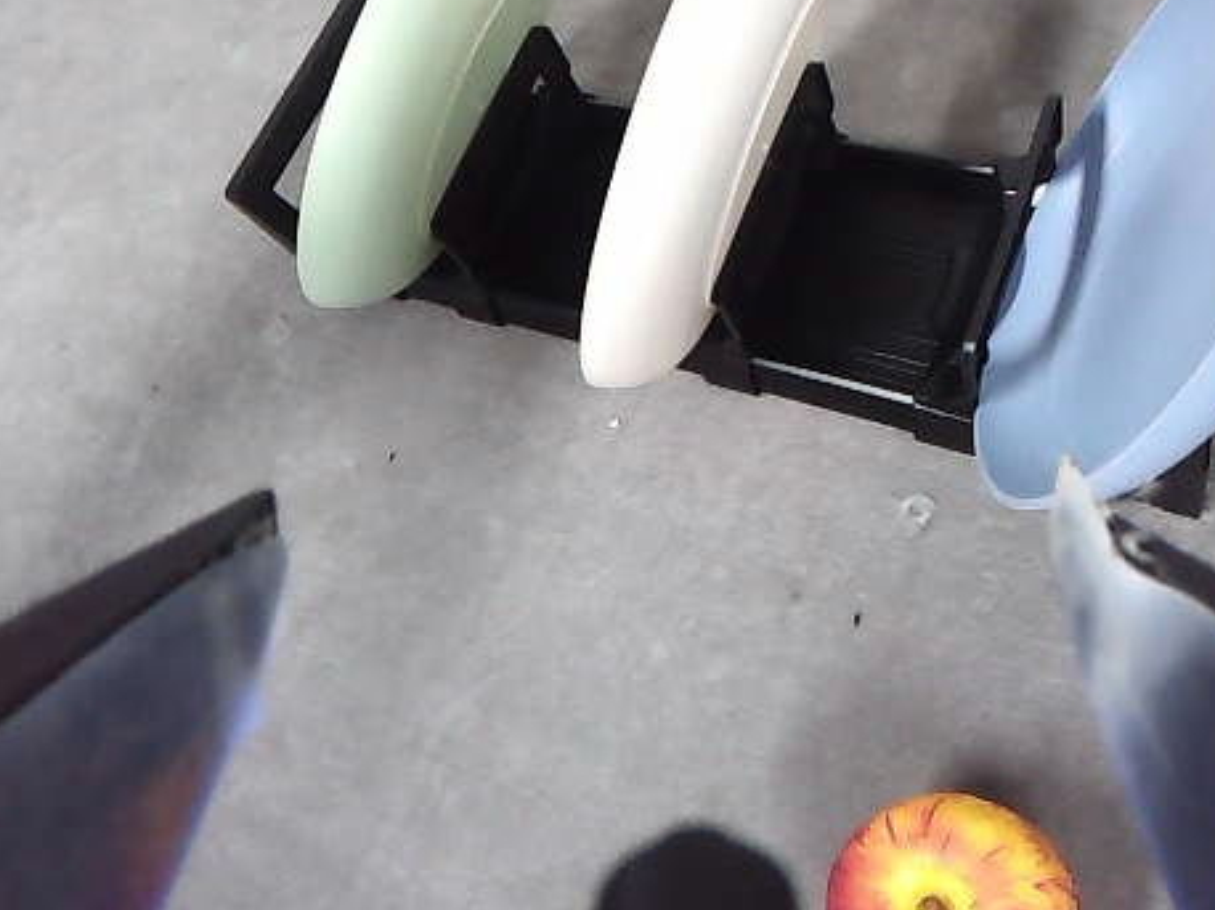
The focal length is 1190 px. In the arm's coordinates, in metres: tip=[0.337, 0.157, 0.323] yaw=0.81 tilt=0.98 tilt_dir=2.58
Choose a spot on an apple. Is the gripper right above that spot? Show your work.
Apple: at (948, 866)
Where the gripper would land: (924, 854)
Error right in the picture ~ 0.006 m
Error up in the picture ~ -0.004 m
Picture right, in the arm's axes = (cos(yaw), sin(yaw)) = (cos(0.81), sin(0.81)) = (0.689, 0.724)
Picture up, in the arm's axes = (-sin(yaw), cos(yaw)) = (-0.724, 0.689)
Move = error right * picture right + error up * picture up = 0.006 * (0.689, 0.724) + (-0.004) * (-0.724, 0.689) = (0.007, 0.002) m
Goal = tip + move = (0.337, 0.157) + (0.007, 0.002) = (0.344, 0.159) m
Distance to move = sqrt(0.007**2 + 0.002**2) = 0.007 m
Lined up (within 0.02 m)? 0.007 < 0.02, so yes
